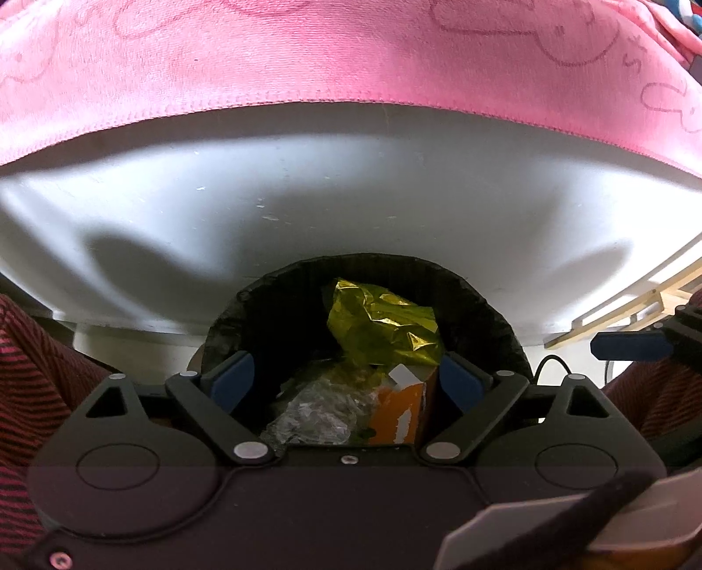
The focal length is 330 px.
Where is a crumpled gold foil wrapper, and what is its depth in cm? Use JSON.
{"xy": [381, 324], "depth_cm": 30.3}
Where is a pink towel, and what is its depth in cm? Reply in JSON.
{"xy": [351, 52], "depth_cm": 11.7}
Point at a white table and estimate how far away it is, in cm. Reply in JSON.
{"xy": [351, 197], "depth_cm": 27.6}
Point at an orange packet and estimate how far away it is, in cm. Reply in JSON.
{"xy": [399, 412], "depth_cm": 32.2}
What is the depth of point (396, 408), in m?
0.321
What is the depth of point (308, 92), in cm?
13.1
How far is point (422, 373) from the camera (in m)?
0.330
